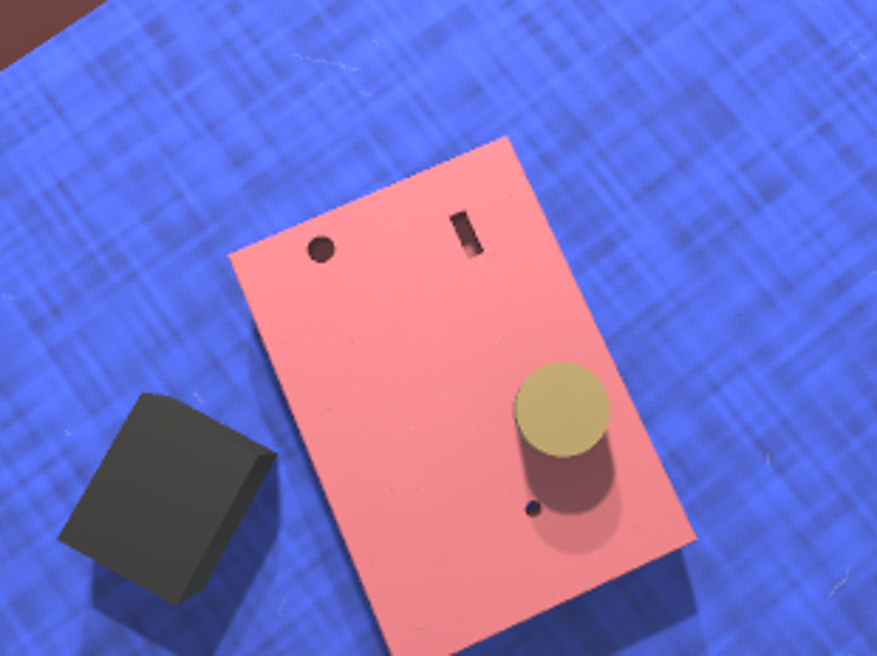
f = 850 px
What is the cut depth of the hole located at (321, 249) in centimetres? approximately 1 cm
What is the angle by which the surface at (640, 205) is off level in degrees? approximately 0°
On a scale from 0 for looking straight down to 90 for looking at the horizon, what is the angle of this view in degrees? approximately 8°
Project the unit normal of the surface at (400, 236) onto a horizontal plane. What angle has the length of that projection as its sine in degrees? approximately 0°
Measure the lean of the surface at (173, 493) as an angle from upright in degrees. approximately 90°
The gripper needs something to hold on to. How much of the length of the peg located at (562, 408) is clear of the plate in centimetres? approximately 2 cm
